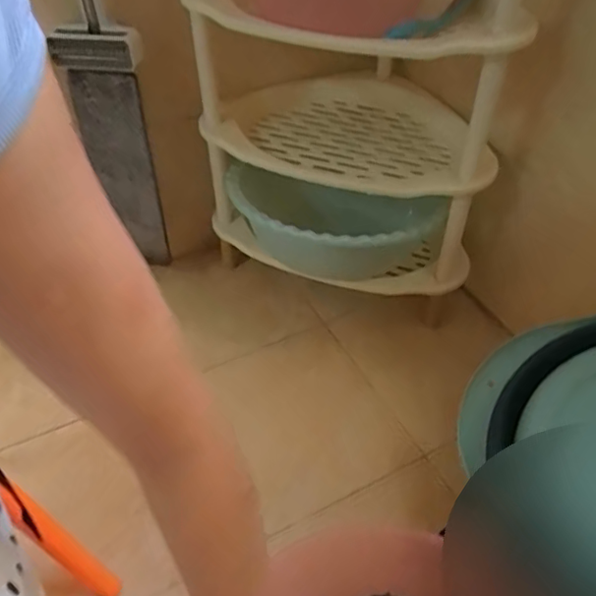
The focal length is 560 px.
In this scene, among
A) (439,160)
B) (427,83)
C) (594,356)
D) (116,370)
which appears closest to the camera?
(116,370)

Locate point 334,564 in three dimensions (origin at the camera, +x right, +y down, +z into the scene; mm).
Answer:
(47, 336, 714)

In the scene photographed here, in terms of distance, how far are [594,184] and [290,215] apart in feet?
1.70

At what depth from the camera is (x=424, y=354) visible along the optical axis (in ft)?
3.10

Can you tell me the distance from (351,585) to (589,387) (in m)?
0.37

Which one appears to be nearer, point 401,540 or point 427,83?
point 401,540

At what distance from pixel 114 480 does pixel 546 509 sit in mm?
617

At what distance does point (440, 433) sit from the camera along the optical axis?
840 millimetres

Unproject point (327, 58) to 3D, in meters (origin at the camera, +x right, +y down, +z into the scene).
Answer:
(0.054, -0.427, 1.008)

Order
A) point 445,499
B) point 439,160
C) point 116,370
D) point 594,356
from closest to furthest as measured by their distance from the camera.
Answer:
point 116,370
point 594,356
point 445,499
point 439,160

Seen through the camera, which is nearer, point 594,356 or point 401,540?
point 594,356

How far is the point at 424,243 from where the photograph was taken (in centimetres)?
100.9

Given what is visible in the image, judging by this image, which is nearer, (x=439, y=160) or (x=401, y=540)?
(x=401, y=540)

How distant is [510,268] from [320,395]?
399mm

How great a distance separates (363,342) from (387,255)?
165 millimetres

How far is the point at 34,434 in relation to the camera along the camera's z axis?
2.887 ft

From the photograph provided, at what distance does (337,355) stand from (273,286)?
20.2 centimetres

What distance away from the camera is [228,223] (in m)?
1.02

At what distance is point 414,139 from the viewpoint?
90.3cm

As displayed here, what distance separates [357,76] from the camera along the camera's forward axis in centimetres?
104.8

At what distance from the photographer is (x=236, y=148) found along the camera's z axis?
34.45 inches

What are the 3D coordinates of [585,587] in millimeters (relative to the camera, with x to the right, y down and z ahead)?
(339, 342, 666)

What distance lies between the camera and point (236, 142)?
0.88 metres
